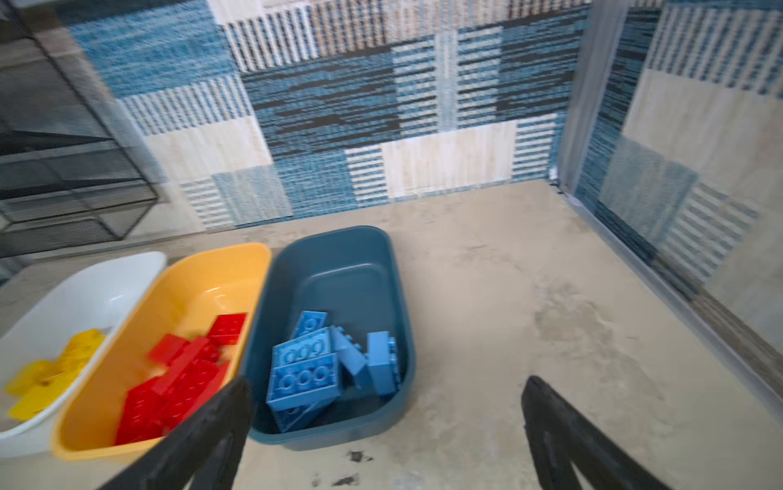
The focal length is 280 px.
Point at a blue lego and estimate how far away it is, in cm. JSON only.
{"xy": [381, 344], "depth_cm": 26.2}
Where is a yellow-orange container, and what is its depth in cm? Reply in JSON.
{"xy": [213, 284], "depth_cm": 43.2}
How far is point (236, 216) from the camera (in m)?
0.59
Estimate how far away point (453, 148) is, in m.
0.53
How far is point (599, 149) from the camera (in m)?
0.46
